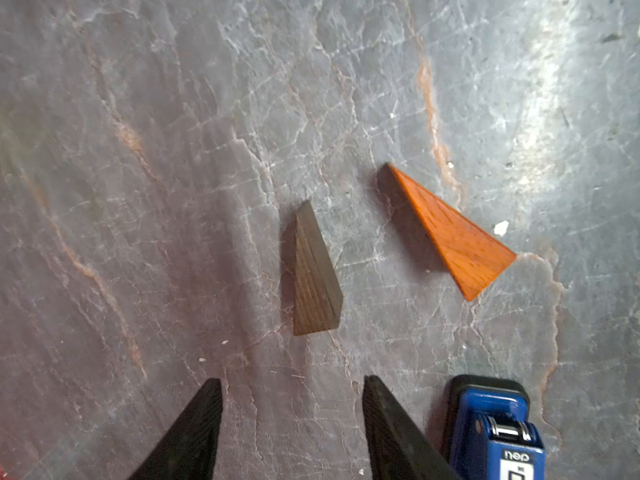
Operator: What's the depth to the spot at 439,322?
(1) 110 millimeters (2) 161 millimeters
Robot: 2
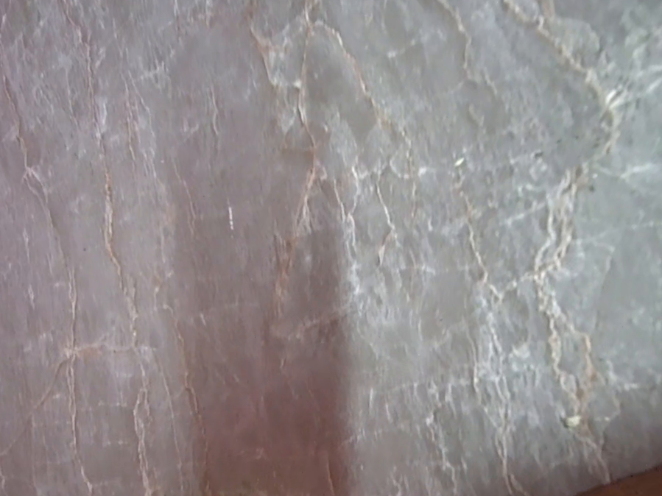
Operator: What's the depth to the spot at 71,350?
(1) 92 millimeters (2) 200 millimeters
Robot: 2
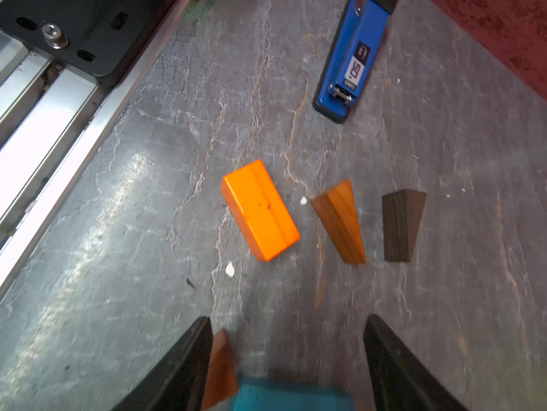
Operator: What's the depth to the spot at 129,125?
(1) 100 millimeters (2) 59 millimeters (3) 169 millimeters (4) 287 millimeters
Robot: 3
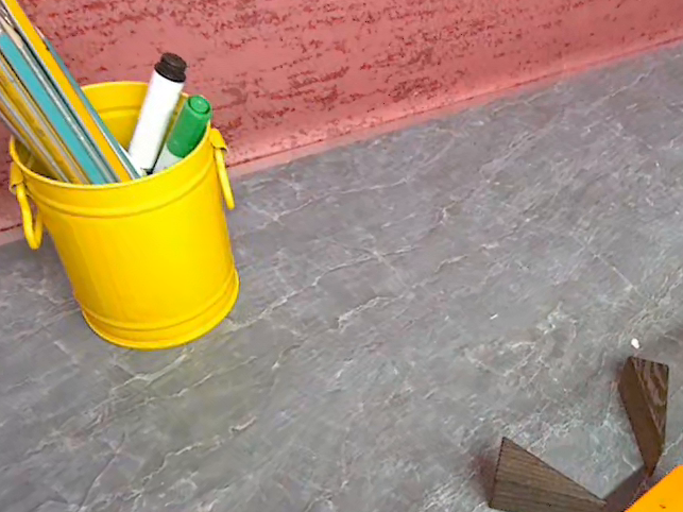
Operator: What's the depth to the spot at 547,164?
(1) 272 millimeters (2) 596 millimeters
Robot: 2
